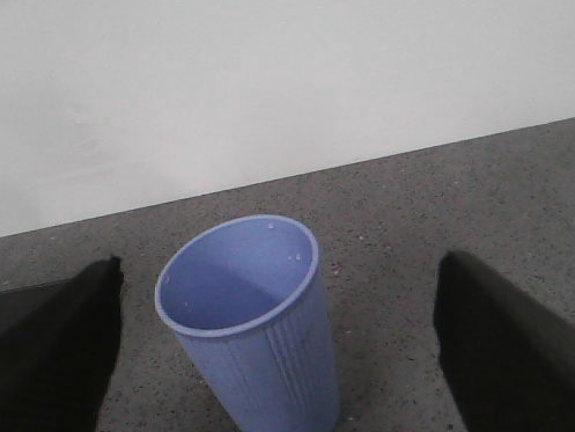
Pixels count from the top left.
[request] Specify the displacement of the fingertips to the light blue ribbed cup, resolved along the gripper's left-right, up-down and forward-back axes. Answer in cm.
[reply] 1.1 cm to the left / 9.7 cm down / 10.4 cm forward
